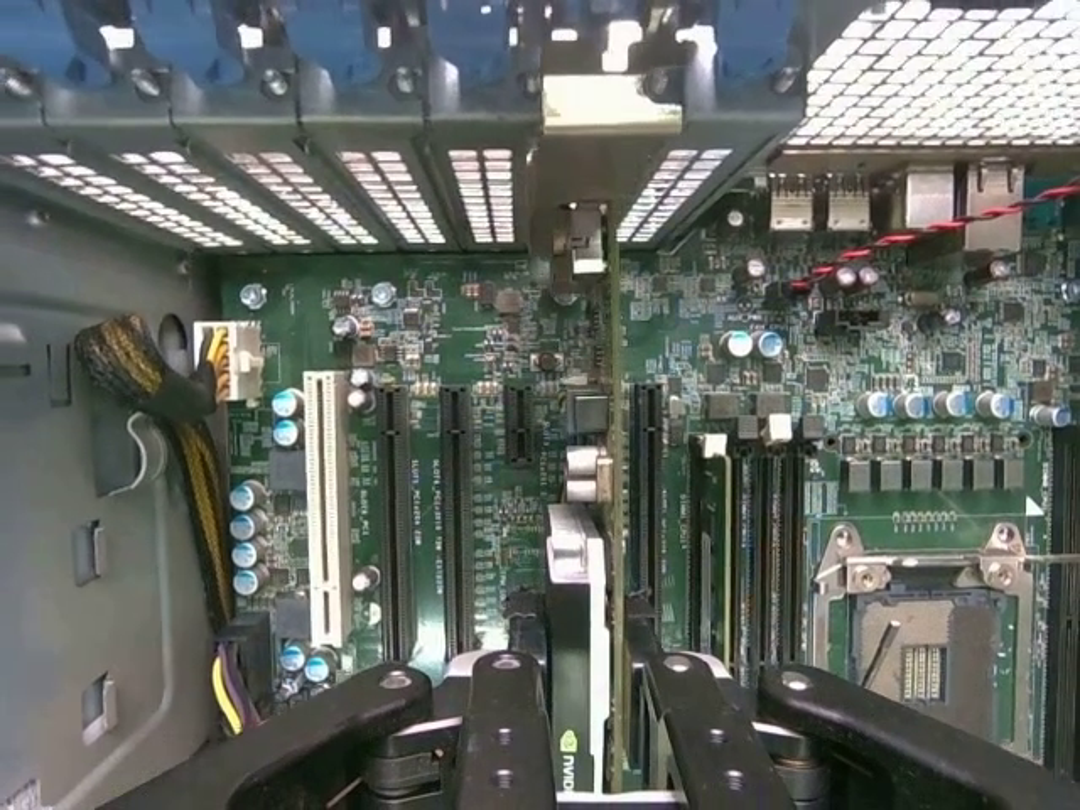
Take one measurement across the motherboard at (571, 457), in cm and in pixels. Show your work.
Real size ≈ 27.9 cm
Edges: (231, 439), (1061, 485)
Size in pixels = √((1061 − 231)² + (485 − 439)²) = 831 px
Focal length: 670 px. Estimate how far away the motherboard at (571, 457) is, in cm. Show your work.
Distance = focal length × real size / size in pixels = 670 × 27.9 / 831 = 22.5 cm
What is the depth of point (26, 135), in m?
0.11
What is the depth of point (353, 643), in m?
0.22
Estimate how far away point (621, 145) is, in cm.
12.0
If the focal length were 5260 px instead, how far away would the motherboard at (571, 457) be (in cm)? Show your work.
Distance = focal length × real size / size in pixels = 5260 × 27.9 / 831 = 176.6 cm
